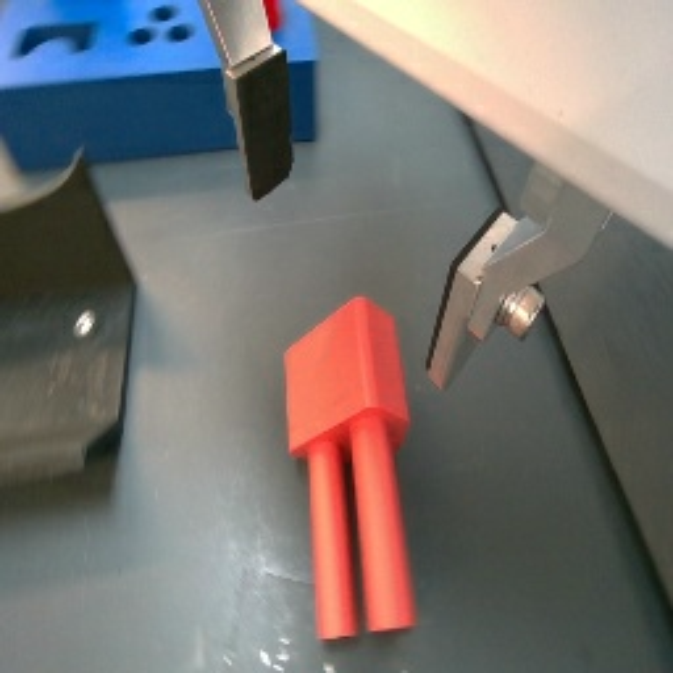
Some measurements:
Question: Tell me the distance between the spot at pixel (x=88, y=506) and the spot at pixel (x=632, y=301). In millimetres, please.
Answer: 287mm

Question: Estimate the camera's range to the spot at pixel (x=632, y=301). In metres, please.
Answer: 0.211m

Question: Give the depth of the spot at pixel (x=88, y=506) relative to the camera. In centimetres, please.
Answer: 20.1cm

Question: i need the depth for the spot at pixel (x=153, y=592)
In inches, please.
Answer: 7.3in

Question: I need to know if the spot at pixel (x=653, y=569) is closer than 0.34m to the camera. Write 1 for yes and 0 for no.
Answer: 1

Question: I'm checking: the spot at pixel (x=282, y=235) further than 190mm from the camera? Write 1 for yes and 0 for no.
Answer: 1

